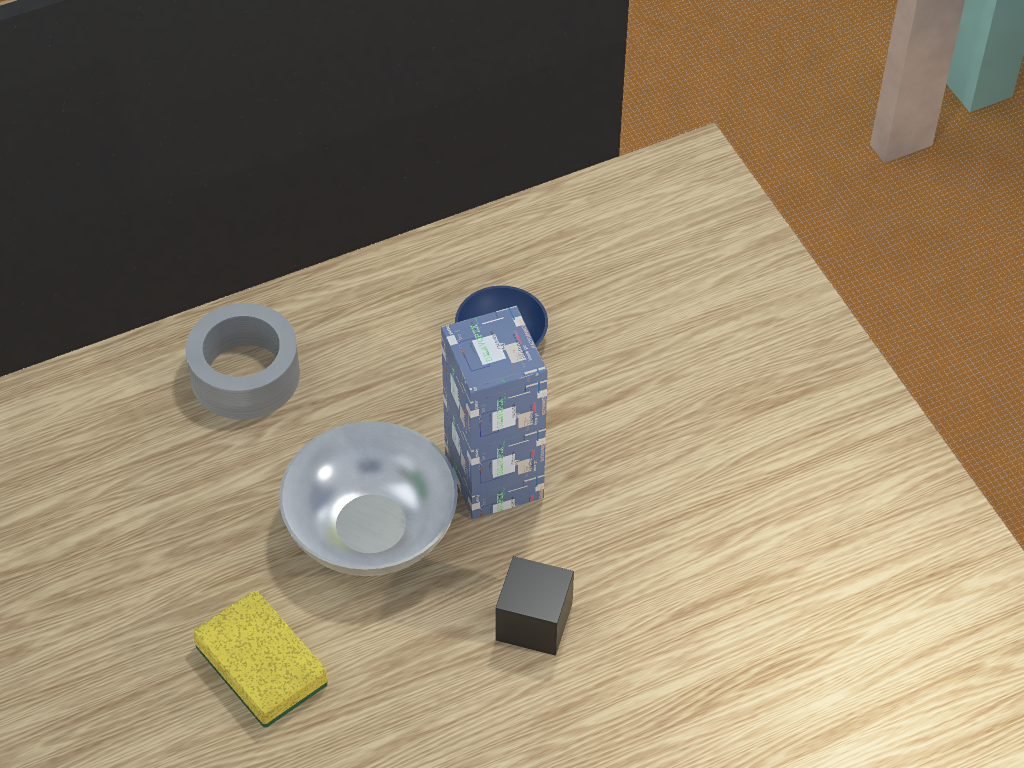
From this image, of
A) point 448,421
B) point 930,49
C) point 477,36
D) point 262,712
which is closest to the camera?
point 262,712

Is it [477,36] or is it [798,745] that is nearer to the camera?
[798,745]

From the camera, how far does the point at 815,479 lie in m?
2.208

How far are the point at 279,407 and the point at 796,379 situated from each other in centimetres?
51.7

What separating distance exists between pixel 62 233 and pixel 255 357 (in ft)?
1.112

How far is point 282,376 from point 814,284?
56.1 centimetres

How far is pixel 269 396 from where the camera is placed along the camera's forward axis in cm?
223.1

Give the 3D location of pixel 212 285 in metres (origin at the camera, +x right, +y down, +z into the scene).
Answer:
(-0.352, -0.116, 2.675)

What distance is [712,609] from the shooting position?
2.120 m

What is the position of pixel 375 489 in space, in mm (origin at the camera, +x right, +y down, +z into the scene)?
(-132, 102, 2193)

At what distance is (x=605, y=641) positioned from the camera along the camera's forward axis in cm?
209.9

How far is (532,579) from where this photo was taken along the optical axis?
2071mm

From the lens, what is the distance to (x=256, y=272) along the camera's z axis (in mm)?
2694

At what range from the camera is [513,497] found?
2.173 meters

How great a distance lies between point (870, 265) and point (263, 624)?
69.66 inches

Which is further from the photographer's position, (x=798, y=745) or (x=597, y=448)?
(x=597, y=448)

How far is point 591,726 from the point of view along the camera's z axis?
80.57 inches

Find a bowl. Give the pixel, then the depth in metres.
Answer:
[368,497], 2.188 metres
